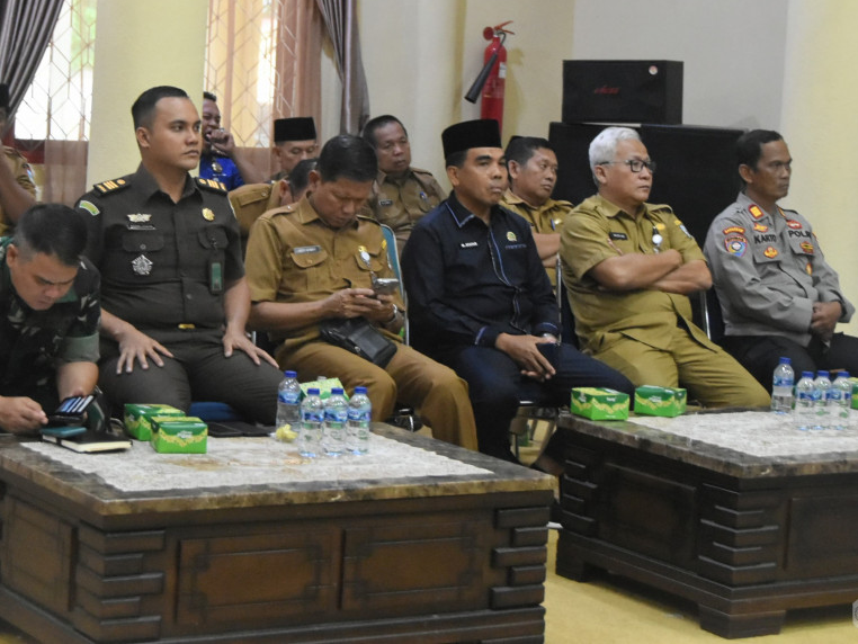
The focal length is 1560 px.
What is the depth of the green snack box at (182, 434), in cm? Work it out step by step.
Endpoints: (152, 435), (207, 435)
Physical size ≈ 13.8 cm
Apparent size = 207 − 152 = 55 px
Distance = focal length × physical size / apparent size = 1560 × 13.8 / 55 = 391.4 cm
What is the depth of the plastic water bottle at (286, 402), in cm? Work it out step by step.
Endpoints: (291, 370), (287, 442)
Physical size ≈ 19.2 cm
Apparent size = √((291 − 287)² + (442 − 370)²) = 72 px
Distance = focal length × physical size / apparent size = 1560 × 19.2 / 72 = 416.0 cm
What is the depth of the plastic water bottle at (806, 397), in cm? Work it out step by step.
Endpoints: (805, 371), (804, 430)
Physical size ≈ 18.4 cm
Apparent size = √((805 − 804)² + (430 − 371)²) = 59 px
Distance = focal length × physical size / apparent size = 1560 × 18.4 / 59 = 486.5 cm
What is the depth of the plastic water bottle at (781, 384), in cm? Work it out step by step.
Endpoints: (784, 356), (781, 412)
Physical size ≈ 17.7 cm
Apparent size = √((784 − 781)² + (412 − 356)²) = 56 px
Distance = focal length × physical size / apparent size = 1560 × 17.7 / 56 = 493.1 cm
